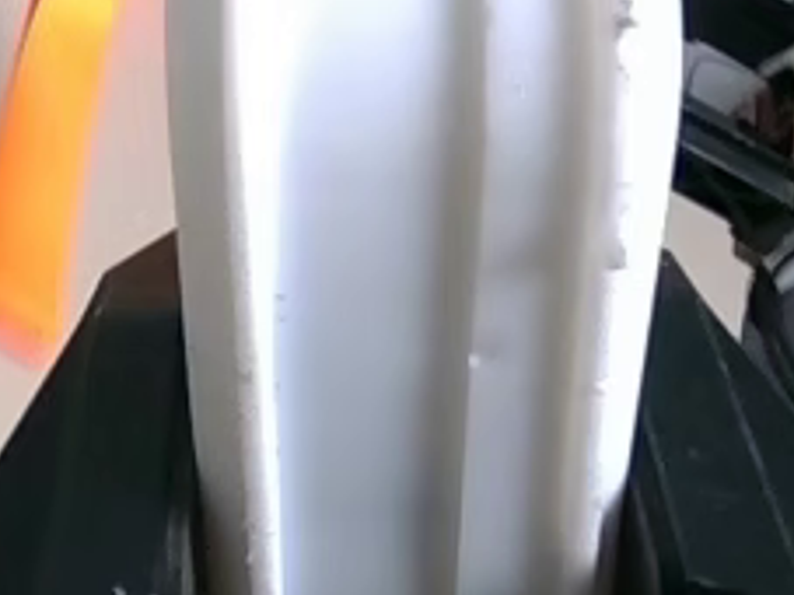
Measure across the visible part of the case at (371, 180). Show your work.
Real size ≈ 2.8 cm
Opposite edges: (176, 180), (666, 180)
Apparent size = 666 - 176 = 490 px
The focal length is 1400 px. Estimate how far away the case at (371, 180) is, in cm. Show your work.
Distance = focal length × real size / apparent size = 1400 × 2.8 / 490 = 8.0 cm
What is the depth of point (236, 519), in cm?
8.5
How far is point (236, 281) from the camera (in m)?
0.079
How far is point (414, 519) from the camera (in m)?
0.085
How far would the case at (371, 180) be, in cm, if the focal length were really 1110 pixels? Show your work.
Distance = focal length × real size / apparent size = 1110 × 2.8 / 490 = 6.3 cm
